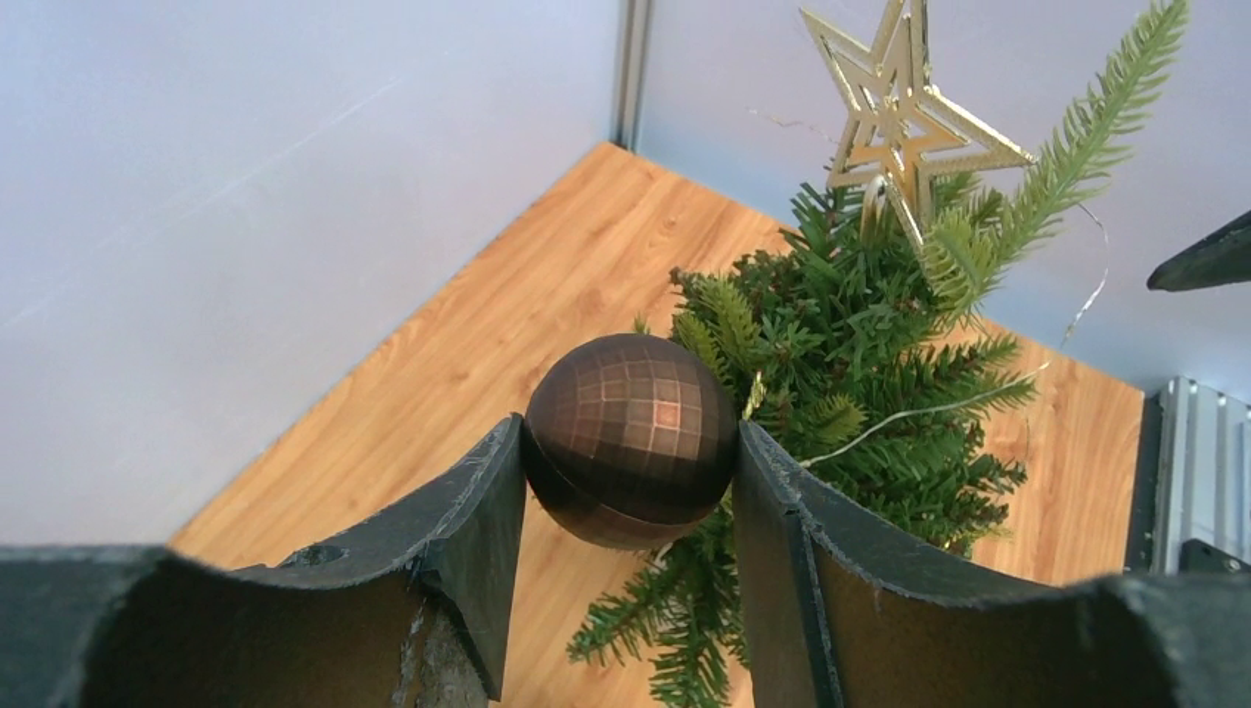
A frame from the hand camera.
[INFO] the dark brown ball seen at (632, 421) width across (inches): 1.7
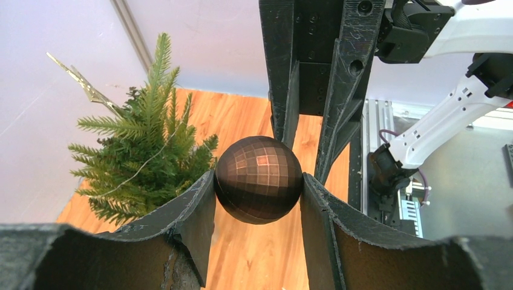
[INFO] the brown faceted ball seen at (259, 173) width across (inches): 1.7
